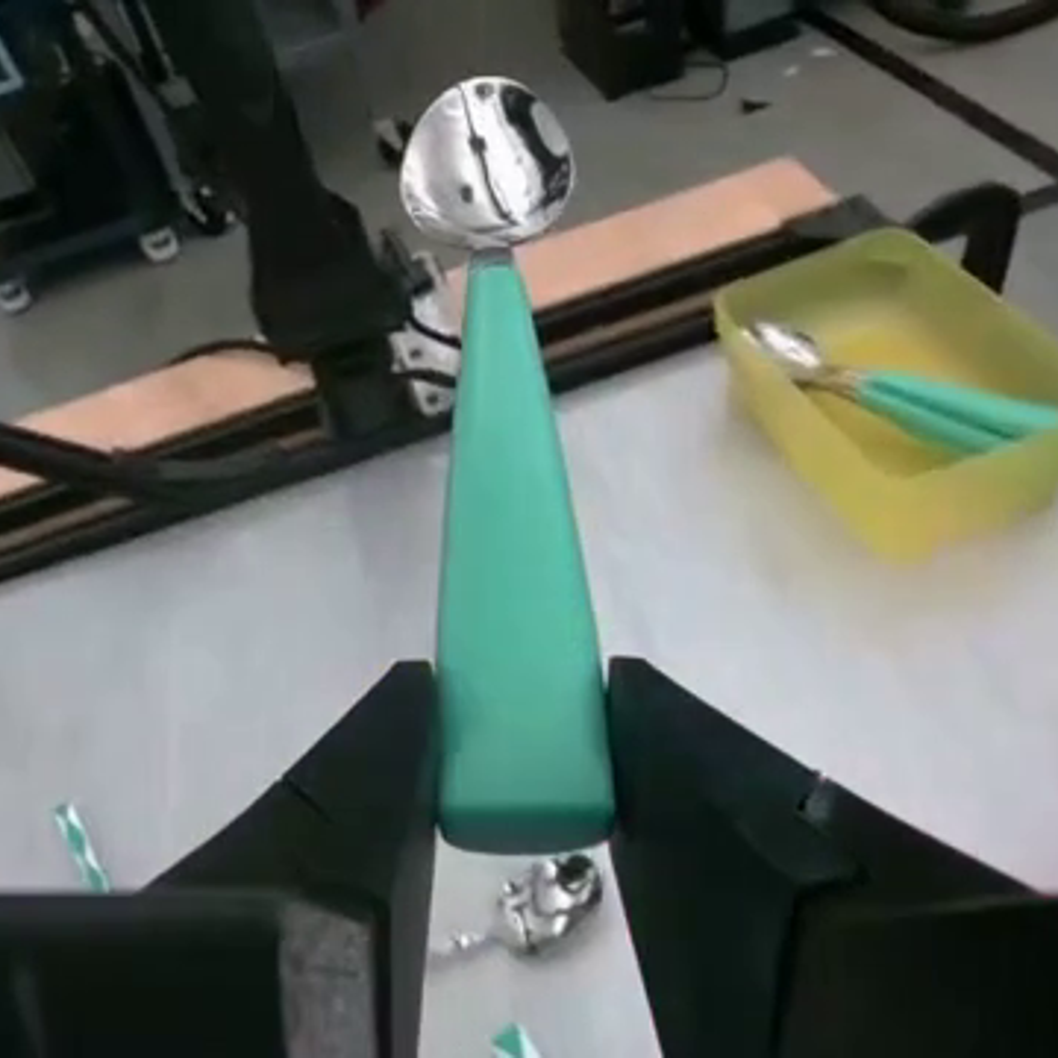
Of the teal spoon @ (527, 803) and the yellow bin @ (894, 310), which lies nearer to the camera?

The teal spoon.

